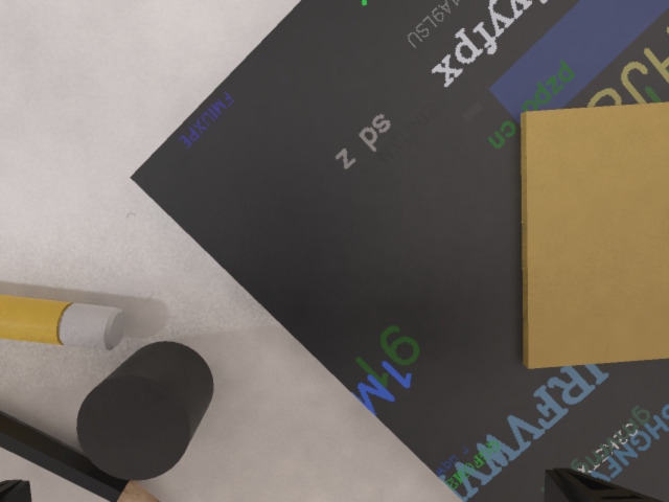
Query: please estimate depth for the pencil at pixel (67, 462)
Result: 13.2 centimetres
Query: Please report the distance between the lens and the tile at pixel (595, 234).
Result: 12.1 centimetres
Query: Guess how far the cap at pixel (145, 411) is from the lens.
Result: 11.1 centimetres
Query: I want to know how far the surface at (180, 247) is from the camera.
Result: 13.1 centimetres
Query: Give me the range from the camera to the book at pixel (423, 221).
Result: 12.3 centimetres
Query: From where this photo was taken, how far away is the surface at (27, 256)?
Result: 13.1 centimetres
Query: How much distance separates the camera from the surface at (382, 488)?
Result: 14.3 centimetres
